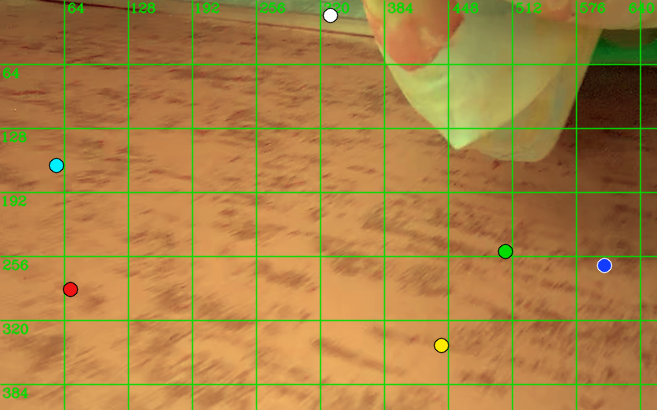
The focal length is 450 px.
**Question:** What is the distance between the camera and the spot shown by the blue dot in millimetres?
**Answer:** Looks like 314 mm.

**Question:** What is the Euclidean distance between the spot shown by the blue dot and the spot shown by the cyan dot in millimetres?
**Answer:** My estimate is 504 mm.

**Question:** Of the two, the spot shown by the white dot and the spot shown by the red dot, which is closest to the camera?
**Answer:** The spot shown by the red dot is closer.

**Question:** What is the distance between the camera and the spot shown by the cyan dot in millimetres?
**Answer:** Roughly 498 mm.

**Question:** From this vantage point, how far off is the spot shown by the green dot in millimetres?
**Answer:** I'd say 338 mm.

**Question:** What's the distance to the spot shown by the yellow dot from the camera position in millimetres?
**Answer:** 301 mm, roughly.

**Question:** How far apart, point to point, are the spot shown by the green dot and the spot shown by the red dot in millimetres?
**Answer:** They're about 328 mm apart.

